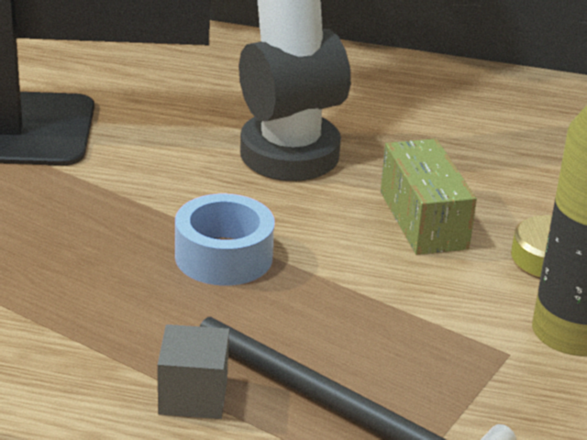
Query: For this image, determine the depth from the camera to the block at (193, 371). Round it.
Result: 124 centimeters.
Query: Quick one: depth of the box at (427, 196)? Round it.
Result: 149 centimeters.
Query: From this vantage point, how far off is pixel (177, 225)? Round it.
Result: 146 centimeters.
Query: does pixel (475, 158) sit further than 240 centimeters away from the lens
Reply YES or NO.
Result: NO.
